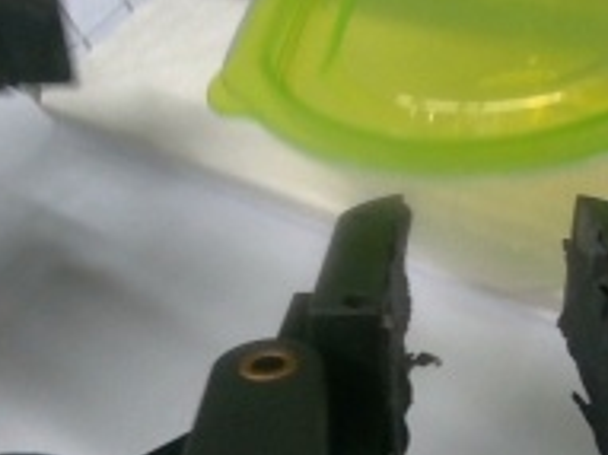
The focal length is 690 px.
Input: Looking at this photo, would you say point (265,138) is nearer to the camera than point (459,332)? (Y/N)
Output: N
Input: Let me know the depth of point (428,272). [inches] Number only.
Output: 7.2
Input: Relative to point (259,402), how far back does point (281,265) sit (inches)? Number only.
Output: 5.4
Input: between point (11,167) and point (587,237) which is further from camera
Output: point (11,167)
